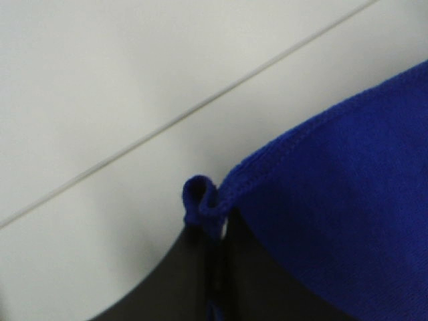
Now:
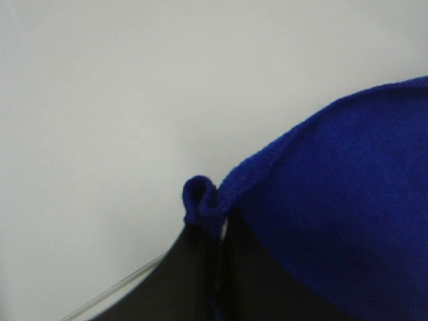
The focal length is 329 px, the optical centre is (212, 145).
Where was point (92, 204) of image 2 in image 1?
[44, 110]
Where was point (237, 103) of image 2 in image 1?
[193, 14]
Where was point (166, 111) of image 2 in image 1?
[118, 16]
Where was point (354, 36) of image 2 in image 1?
out of view
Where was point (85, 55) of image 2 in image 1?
out of view
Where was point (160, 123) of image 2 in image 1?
[112, 29]
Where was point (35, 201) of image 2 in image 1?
out of view
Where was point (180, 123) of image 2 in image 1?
[134, 31]
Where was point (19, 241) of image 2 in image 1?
out of view
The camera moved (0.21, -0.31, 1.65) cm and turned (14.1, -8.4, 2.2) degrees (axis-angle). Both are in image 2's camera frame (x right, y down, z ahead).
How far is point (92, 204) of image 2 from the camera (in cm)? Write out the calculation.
In image 1: (44, 110)
Lens distortion: small
Corrected for the turn = (44, 110) rotated by (-14.1, 8.4, -2.2) degrees = (101, 196)
Parallax in x = 101 - 92 = 9 px, too small to triangulate
Estimated depth ≈ 25.2 cm
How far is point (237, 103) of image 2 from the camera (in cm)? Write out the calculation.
In image 1: (193, 14)
Lens distortion: small
Corrected for the turn = (193, 14) rotated by (-14.1, 8.4, -2.2) degrees = (238, 101)
Parallax in y = 101 - 103 = -2 px, too small to triangulate
Estimated depth ≈ 27.1 cm
